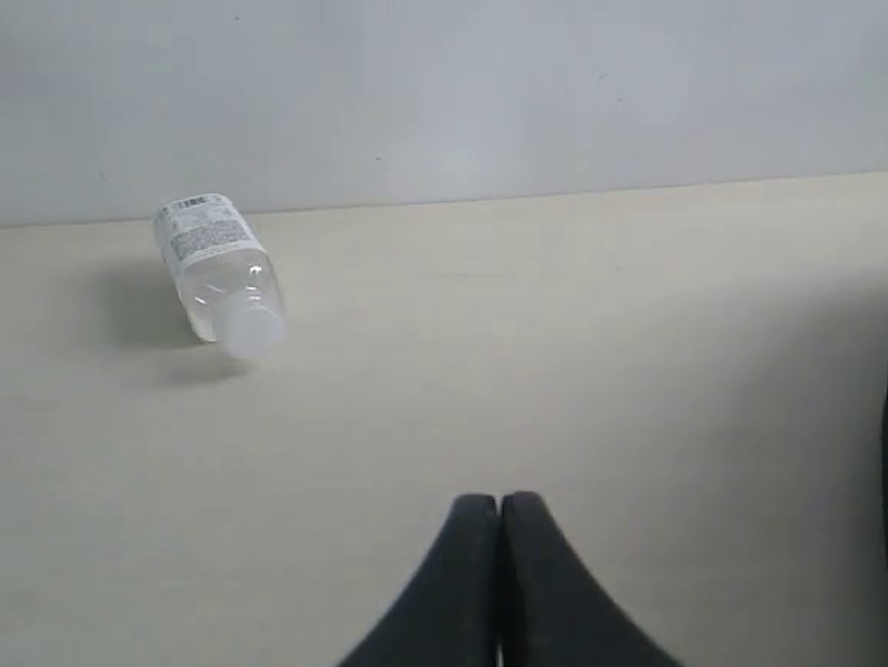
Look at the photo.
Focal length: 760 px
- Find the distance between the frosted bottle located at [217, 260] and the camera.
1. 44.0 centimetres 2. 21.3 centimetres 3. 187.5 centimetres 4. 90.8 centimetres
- 1
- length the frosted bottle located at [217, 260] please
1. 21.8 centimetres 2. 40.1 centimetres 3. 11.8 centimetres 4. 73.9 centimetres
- 3
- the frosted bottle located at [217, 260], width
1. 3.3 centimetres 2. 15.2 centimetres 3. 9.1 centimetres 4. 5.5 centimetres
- 4
